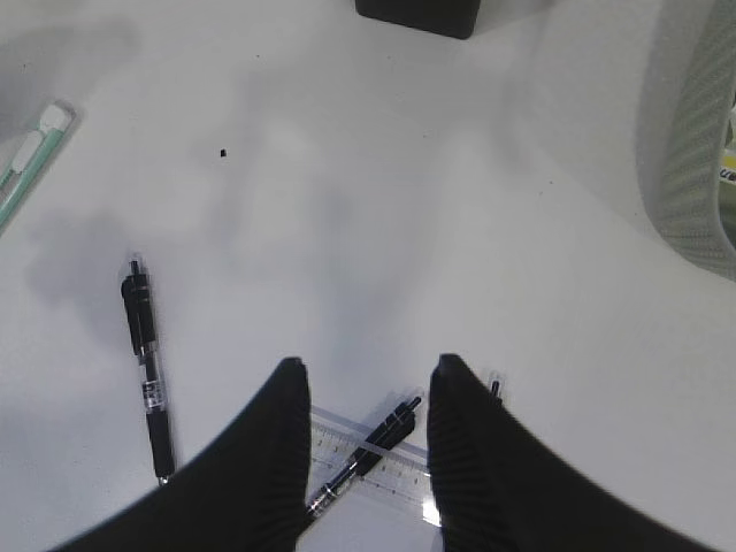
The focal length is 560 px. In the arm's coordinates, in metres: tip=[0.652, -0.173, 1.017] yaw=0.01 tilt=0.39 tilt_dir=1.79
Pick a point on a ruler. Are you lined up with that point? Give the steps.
Ruler: pixel (397, 482)
Where the gripper would land: (388, 279)
Offset right in the picture ≈ 0.005 m
Offset up in the picture ≈ -0.121 m
Picture right, in the arm's axes = (cos(yaw), sin(yaw)) = (cos(0.01), sin(0.01)) = (1.000, 0.010)
Picture up, in the arm's axes = (-sin(yaw), cos(yaw)) = (-0.010, 1.000)
Move = offset right × picture right + offset up × picture up = 0.005 × (1.000, 0.010) + (-0.121) × (-0.010, 1.000) = (0.006, -0.121) m
Target = tip + move = (0.652, -0.173) + (0.006, -0.121) = (0.658, -0.294) m
Length of the move = √(0.006² + (-0.121)²) = 0.121 m
Lined up (within 0.02 m)? 0.121 ≥ 0.02, so no
